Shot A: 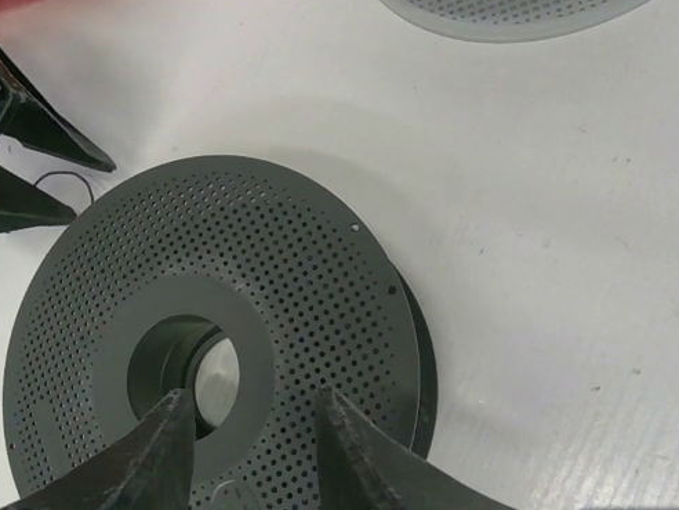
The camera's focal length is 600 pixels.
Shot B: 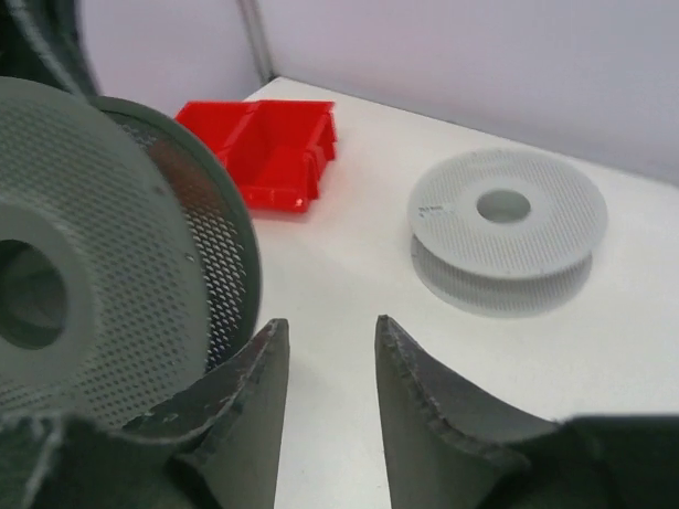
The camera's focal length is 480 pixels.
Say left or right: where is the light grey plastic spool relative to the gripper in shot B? right
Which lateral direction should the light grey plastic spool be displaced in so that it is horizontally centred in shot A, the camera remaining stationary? left
